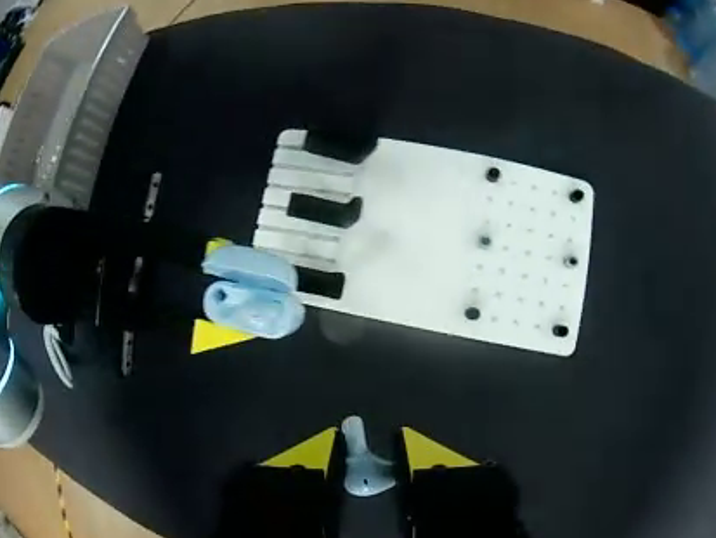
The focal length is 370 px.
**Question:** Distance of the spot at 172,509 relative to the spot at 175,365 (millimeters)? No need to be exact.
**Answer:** 183

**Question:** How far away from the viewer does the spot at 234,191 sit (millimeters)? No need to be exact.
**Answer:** 341

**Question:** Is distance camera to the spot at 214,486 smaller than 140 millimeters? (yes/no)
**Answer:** No

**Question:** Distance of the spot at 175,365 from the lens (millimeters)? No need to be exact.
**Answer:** 333

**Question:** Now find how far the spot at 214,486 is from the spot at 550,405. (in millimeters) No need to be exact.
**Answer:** 343

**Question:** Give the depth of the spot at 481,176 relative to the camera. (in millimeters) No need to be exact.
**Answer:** 300

